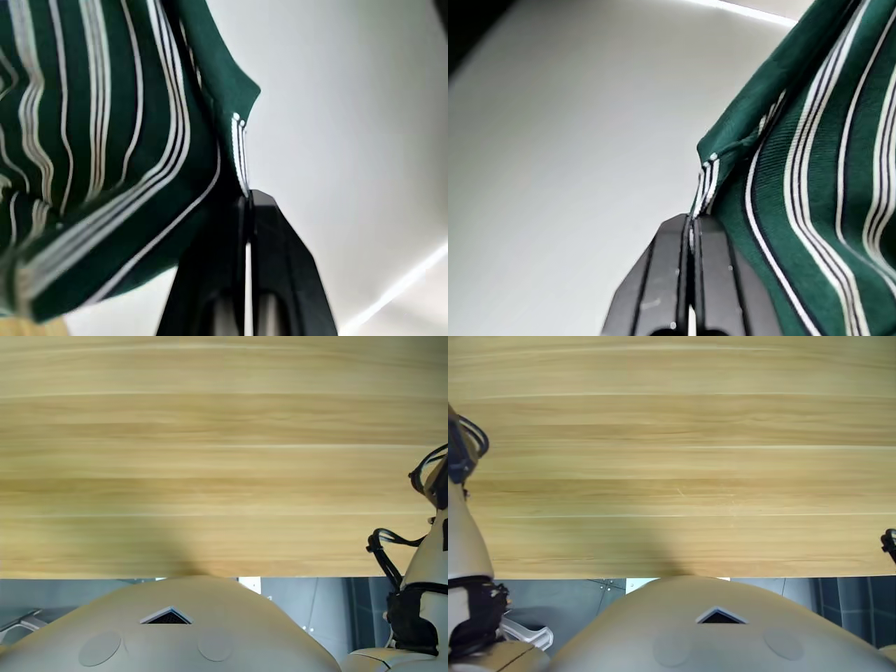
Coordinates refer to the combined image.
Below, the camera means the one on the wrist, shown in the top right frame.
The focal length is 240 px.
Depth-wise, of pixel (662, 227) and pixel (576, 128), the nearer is pixel (662, 227).
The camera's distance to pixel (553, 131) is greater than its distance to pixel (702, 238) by 815 millimeters.
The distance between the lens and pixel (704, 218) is 82 millimeters.
